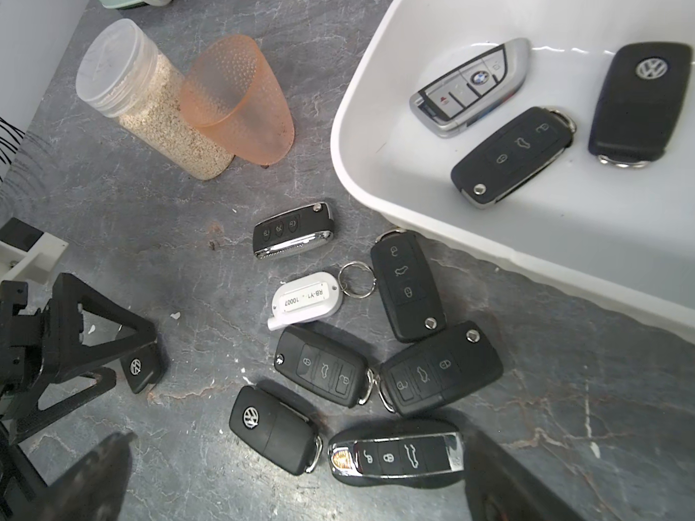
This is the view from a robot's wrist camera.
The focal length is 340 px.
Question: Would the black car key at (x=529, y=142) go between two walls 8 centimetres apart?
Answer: Yes

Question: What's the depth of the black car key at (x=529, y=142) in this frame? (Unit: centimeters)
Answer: I'd estimate 20.1 centimetres.

